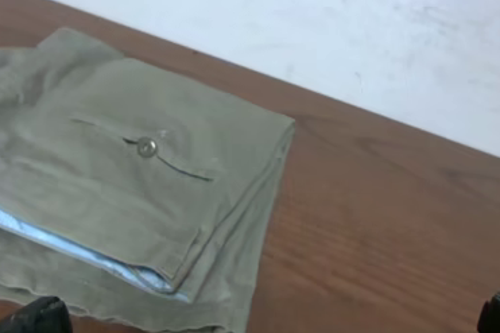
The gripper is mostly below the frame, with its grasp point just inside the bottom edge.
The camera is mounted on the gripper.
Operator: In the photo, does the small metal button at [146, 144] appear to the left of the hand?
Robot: yes
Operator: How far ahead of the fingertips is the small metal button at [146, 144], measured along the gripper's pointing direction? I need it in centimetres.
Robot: Looking down the gripper's axis, the fingertips are behind the small metal button at [146, 144] by 24.9 cm.
